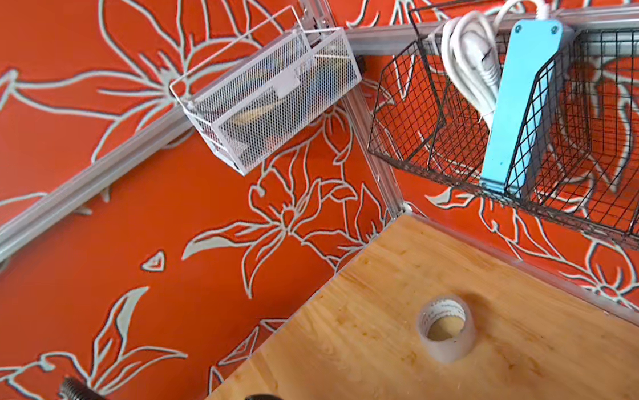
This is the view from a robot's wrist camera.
Query: Figure out whether the spot at pixel (315, 238) or the spot at pixel (378, 56) is nearer the camera.
Result: spot at pixel (378, 56)
Query: What's the depth of the spot at pixel (52, 176) in this frame, in m?
Result: 0.635
Query: Which one is more distant from the lens: the spot at pixel (212, 44) or the spot at pixel (224, 123)?
Result: spot at pixel (212, 44)
Query: How far does the camera sit from the spot at pixel (446, 362), in m?
Result: 0.577
Query: Can you measure the spot at pixel (378, 56) to the spot at pixel (446, 362), in m?
Result: 0.503
Query: What's the depth to the spot at pixel (133, 146), in m?
Result: 0.658
Query: what is distance between the spot at pixel (224, 123) and the spot at pixel (133, 146)
Use m.
Result: 0.180
Query: Estimate how far the spot at pixel (315, 238) lies from the spot at pixel (212, 44) in the physical scene. Use m.
Result: 0.404
